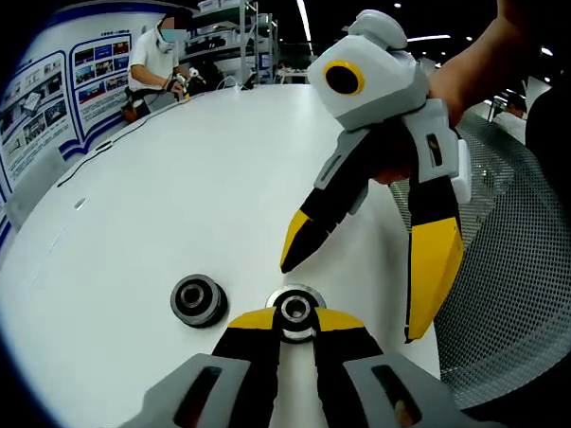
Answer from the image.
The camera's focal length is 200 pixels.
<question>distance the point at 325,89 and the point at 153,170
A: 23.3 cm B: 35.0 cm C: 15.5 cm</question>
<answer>B</answer>
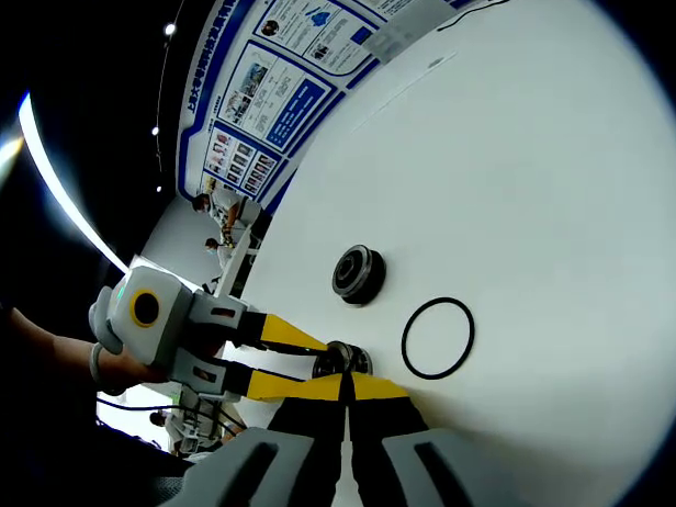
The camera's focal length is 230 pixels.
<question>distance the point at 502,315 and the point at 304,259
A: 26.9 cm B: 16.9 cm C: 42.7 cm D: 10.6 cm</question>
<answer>A</answer>
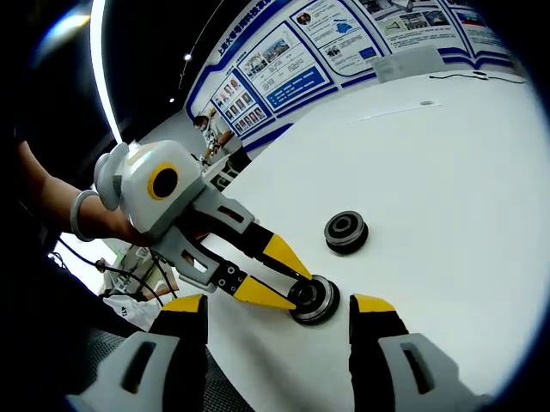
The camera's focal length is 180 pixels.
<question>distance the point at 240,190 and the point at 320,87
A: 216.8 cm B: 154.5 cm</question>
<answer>A</answer>
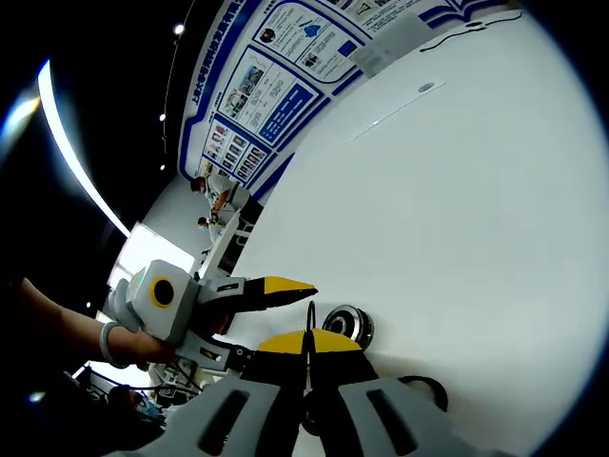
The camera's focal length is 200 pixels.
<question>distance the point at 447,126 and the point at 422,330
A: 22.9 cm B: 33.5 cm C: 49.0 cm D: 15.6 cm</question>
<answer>A</answer>
